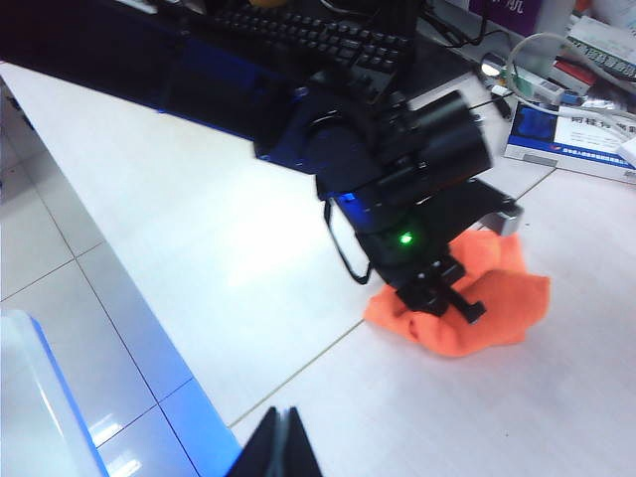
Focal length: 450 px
At what distance from the camera does pixel (x=409, y=72) appear, in mm? Just the number.
691
Depth estimate for pixel (x=334, y=161), please. Use mm. Just the number.
291
Pixel (x=145, y=354) is it farther from camera than pixel (x=620, y=87)? Answer yes or no.
Yes
Which lies at a shorter distance from the camera: pixel (x=61, y=336) or pixel (x=553, y=115)?
pixel (x=553, y=115)
Give me the range from the camera to pixel (x=178, y=424). Use mm. Just the number.
1199
